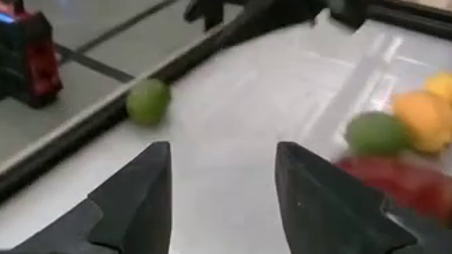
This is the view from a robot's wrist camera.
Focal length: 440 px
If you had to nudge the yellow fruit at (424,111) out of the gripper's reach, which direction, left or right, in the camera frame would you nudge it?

right

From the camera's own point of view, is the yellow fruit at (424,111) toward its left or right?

right

